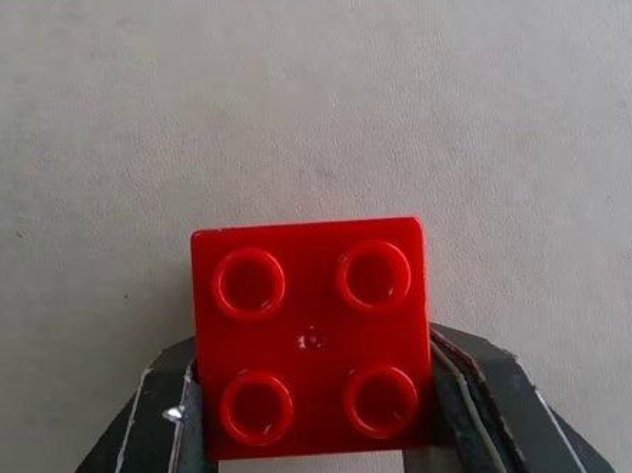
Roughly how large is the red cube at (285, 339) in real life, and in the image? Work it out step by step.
Real size ≈ 3.2 cm
Edges: (196, 345), (428, 331)
Size in the image = √((428 − 196)² + (345 − 331)²) = 232 px
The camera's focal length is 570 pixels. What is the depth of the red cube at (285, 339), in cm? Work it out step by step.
Distance = focal length × real size / size in the image = 570 × 3.2 / 232 = 7.9 cm
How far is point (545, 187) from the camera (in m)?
0.11
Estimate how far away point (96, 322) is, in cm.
10.7
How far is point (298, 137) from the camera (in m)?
0.11
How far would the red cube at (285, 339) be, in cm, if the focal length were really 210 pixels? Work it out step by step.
Distance = focal length × real size / size in the image = 210 × 3.2 / 232 = 2.9 cm
